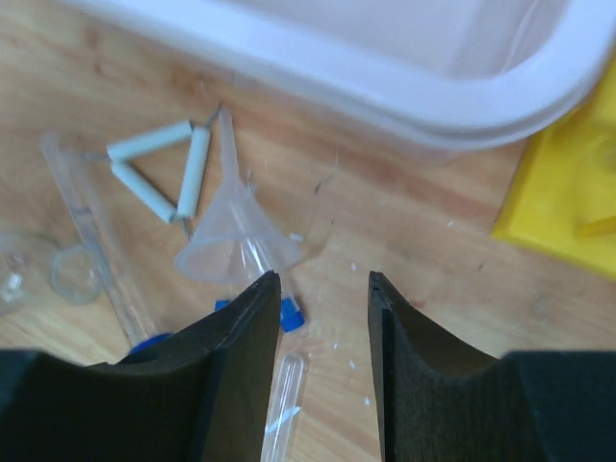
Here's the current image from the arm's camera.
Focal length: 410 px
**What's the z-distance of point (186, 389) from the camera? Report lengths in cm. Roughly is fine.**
~6 centimetres

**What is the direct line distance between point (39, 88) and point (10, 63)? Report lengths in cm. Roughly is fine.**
~3 centimetres

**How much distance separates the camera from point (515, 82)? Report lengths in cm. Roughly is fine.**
~8 centimetres

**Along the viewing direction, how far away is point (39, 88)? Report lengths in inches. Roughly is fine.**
~12 inches

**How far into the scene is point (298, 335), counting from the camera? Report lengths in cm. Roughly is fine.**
~24 centimetres

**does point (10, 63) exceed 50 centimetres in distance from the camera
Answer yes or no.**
No

